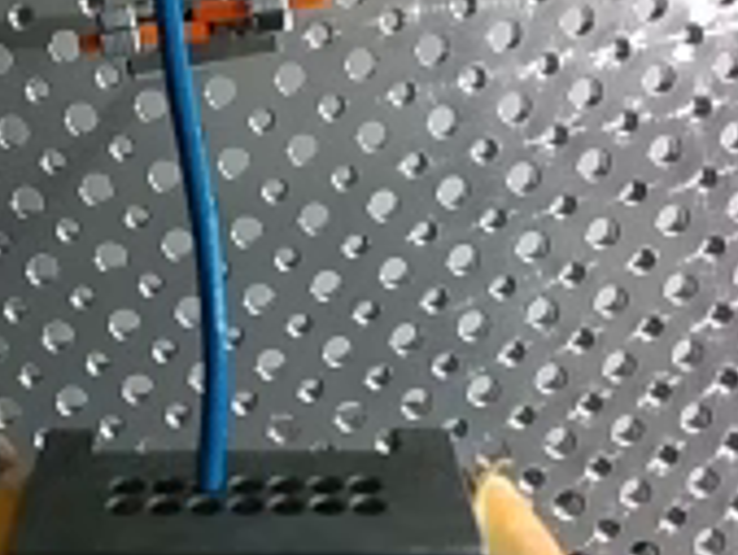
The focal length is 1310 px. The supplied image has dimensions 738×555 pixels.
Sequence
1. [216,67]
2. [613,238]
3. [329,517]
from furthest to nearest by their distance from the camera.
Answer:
[613,238]
[216,67]
[329,517]

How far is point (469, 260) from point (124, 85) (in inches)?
4.38

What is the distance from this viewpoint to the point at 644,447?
0.403 meters

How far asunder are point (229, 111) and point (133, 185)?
0.112 feet

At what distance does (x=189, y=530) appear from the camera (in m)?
0.117

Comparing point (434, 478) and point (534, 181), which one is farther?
point (534, 181)

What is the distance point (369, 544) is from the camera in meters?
0.115

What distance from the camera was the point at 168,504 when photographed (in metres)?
0.121

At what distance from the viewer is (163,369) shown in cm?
38.0

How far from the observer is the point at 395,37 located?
371 millimetres

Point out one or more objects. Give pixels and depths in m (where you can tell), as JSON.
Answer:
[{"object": "connector", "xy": [242, 522], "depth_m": 0.117}, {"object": "blue cable", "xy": [189, 155]}]

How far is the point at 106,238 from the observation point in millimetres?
371

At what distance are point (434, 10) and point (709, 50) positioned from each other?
78 millimetres

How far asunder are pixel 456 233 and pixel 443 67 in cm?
4.7

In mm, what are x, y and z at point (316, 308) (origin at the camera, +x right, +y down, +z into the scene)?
(-15, 9, 382)

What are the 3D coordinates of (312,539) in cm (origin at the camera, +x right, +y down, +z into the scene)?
(-0.5, 2.3, 11.5)

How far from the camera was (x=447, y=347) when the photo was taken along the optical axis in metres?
0.389

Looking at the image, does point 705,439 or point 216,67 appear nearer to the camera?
point 216,67
